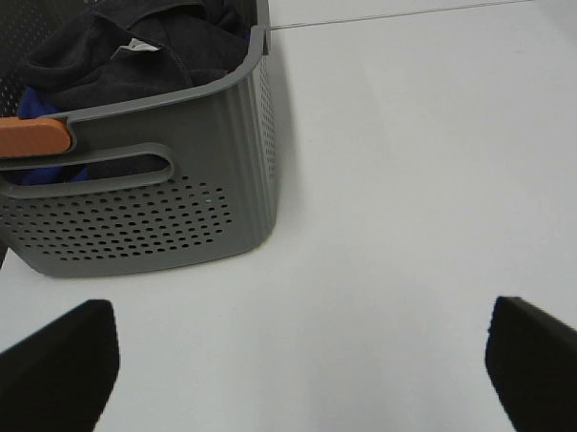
1. Along the gripper's pointing direction, how far is the fingertip plane from the grey basket seen at (144, 220)? Use mm.
243 millimetres
2. Along the line the hand is pointing, how far ahead of the fingertips does the towel seen at (114, 52) lie? Use mm.
356 millimetres
3. Distance and direction, both horizontal and vertical, from the gripper's aim to the towel seen at (114, 52)? Use mm.
left 167 millimetres, up 51 millimetres
4. does the gripper need to shift left to line up with the grey basket seen at (144, 220)
yes
